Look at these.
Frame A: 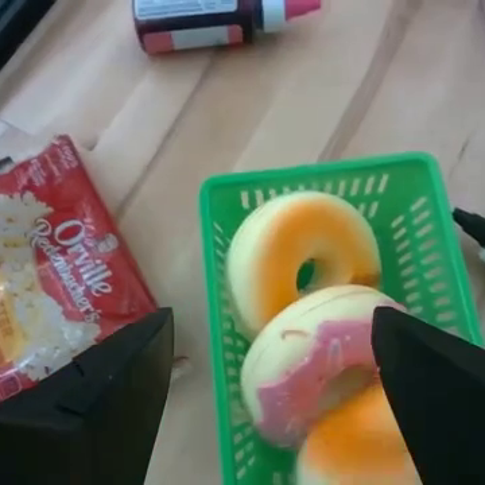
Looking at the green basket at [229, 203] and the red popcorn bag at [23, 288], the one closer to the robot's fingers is the green basket.
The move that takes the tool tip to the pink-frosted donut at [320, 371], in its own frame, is 2.1 centimeters right, 4.4 centimeters down and 4.1 centimeters forward.
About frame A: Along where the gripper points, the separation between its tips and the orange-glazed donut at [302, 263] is 8.5 centimeters.
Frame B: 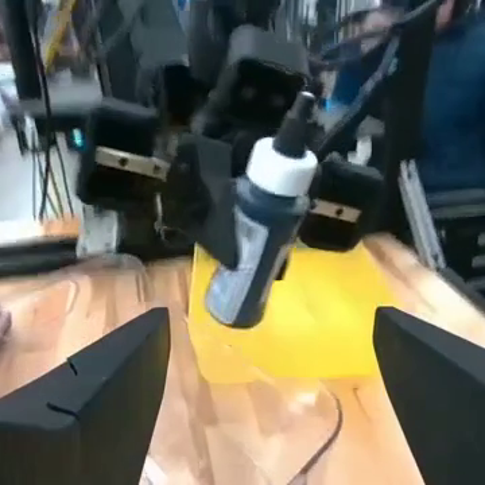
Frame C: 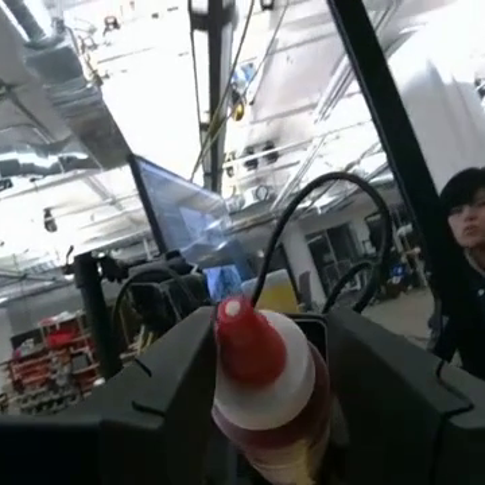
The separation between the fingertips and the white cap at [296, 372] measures 1.4 centimeters.
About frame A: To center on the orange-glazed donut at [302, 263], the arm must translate right.
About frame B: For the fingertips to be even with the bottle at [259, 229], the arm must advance 8.1 centimeters.
